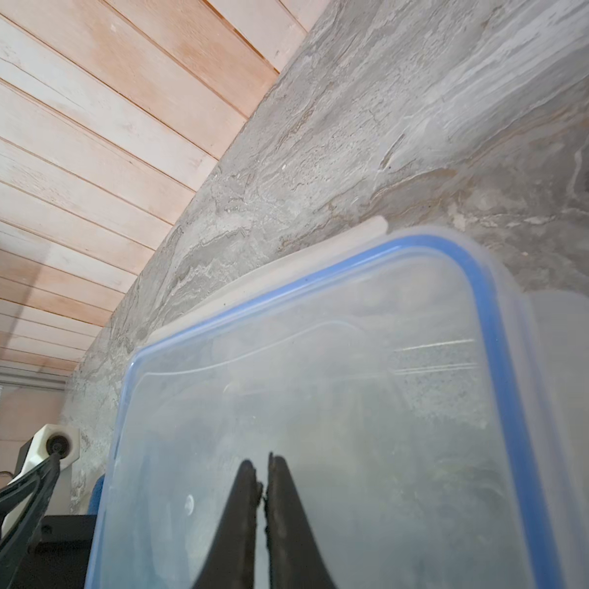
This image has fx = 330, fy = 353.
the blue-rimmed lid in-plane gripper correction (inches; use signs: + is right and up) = (2.6, -2.8)
